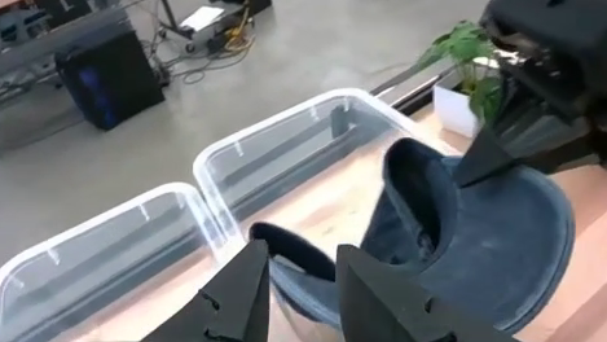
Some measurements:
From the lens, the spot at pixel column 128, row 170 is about 2.1 m away.
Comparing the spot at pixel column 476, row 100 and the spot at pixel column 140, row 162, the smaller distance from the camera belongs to the spot at pixel column 476, row 100.
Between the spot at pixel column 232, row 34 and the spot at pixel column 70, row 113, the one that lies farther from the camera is the spot at pixel column 232, row 34.
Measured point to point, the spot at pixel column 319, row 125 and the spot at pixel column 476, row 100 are 0.2 m apart.
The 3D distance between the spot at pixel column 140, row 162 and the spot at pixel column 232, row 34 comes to 1.5 m.
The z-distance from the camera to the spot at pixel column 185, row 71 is 3.0 m.
